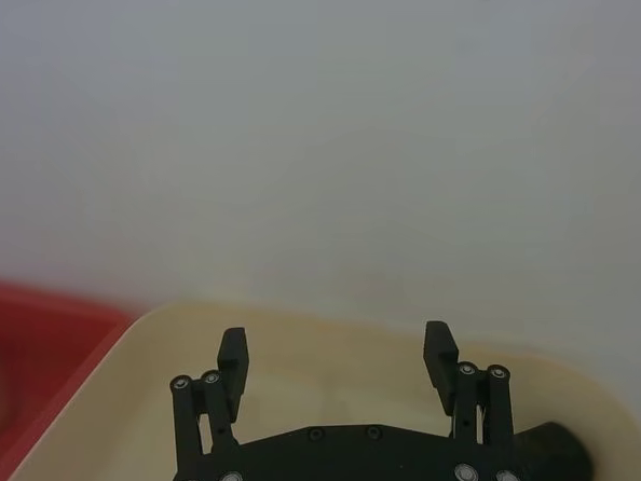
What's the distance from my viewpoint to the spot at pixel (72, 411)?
24.7 centimetres
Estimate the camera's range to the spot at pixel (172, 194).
29.8 centimetres
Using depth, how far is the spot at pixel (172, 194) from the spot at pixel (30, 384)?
19.5 centimetres
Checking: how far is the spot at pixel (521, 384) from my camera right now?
31.4 centimetres
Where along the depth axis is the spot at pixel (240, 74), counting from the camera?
24.4 centimetres
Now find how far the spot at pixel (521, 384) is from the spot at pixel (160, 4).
34.6 centimetres
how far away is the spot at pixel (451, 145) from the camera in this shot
24.1 centimetres
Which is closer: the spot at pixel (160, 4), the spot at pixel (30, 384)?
the spot at pixel (160, 4)
